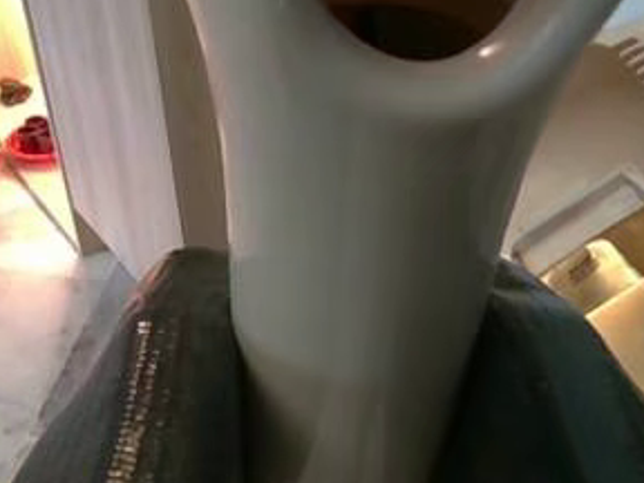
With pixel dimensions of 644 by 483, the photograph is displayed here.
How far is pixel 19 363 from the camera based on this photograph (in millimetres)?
1196

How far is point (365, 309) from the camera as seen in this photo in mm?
69

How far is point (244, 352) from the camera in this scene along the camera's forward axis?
76 millimetres

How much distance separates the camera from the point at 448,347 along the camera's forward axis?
0.075m

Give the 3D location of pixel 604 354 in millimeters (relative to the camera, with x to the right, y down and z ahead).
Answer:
(23, 9, 75)

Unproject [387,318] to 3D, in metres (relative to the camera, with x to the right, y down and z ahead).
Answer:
(0.005, 0.006, 0.070)

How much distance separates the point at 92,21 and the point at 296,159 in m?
0.951

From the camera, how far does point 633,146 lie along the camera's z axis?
562mm

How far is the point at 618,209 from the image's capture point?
1.843 feet

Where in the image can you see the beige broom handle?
[408, 92]

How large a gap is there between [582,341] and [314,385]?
0.071 feet

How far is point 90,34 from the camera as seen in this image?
97.1 centimetres

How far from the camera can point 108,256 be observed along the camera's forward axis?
54.51 inches
